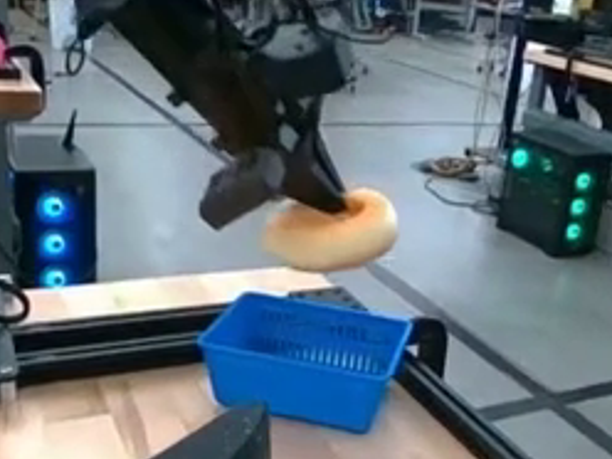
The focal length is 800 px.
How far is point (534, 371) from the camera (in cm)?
259.9
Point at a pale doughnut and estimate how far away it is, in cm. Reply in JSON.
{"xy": [322, 243], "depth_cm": 57.9}
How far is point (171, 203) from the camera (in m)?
3.61
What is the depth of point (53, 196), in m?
2.46
